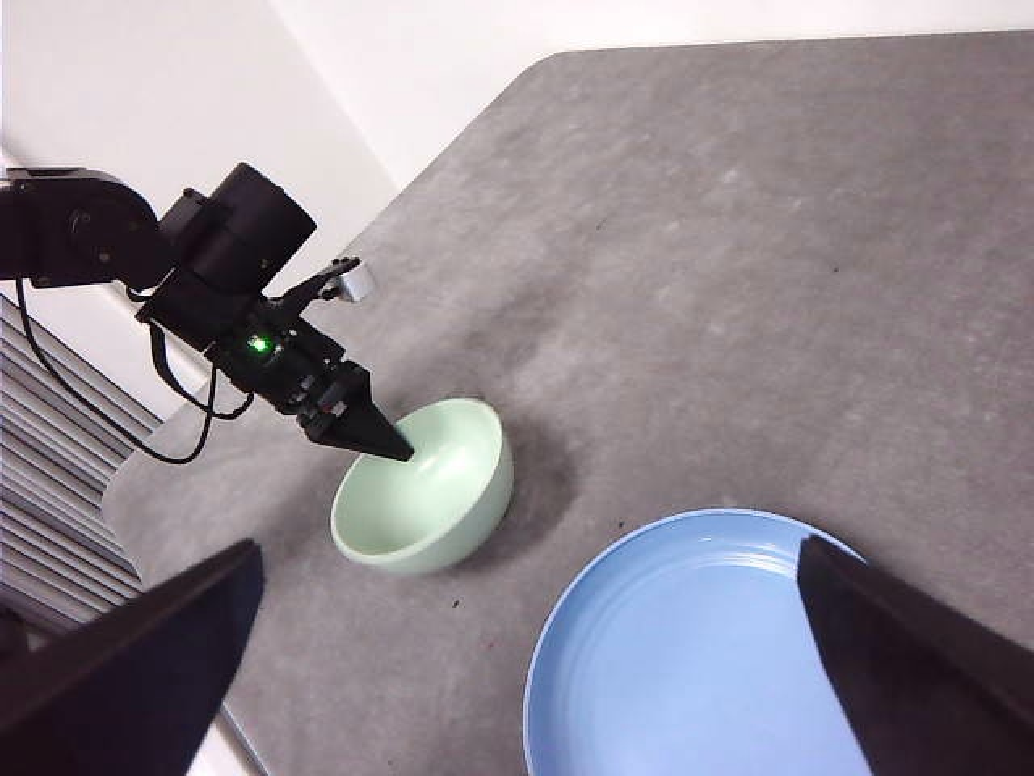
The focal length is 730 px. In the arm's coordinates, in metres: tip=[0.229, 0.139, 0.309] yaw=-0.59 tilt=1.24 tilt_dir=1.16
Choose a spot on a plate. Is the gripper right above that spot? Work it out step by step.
Plate: at (676, 663)
Going straight down, the gripper lands: below the image
Gap right in the image: about -0.048 m
Gap up in the image: about 0.116 m
Image right, in the arm's axes = (cos(yaw), sin(yaw)) = (cos(-0.59), sin(-0.59)) = (0.831, -0.556)
Image up, in the arm's axes = (-sin(yaw), cos(yaw)) = (0.556, 0.831)
Move = gap right * image right + gap up * image up = -0.048 * (0.831, -0.556) + 0.116 * (0.556, 0.831) = (0.025, 0.123) m
New position = tip + move = (0.229, 0.139) + (0.025, 0.123) = (0.254, 0.262) m
Distance to move = sqrt(0.025^2 + 0.123^2) = 0.126 m
Lined up (within 0.02 m)? 0.126 >= 0.02, so no
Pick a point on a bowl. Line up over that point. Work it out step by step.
Bowl: at (414, 516)
Going straight down, the gripper lands: below the image
Gap right in the image: about -0.221 m
Gap up in the image: about 0.258 m
Image right, in the arm's axes = (cos(yaw), sin(yaw)) = (cos(-0.59), sin(-0.59)) = (0.831, -0.556)
Image up, in the arm's axes = (-sin(yaw), cos(yaw)) = (0.556, 0.831)
Move = gap right * image right + gap up * image up = -0.221 * (0.831, -0.556) + 0.258 * (0.556, 0.831) = (-0.040, 0.337) m
New position = tip + move = (0.229, 0.139) + (-0.040, 0.337) = (0.189, 0.476) m
Distance to move = sqrt((-0.040)^2 + 0.337^2) = 0.339 m
Lined up before moving (within 0.02 m)? 0.339 >= 0.02, so no
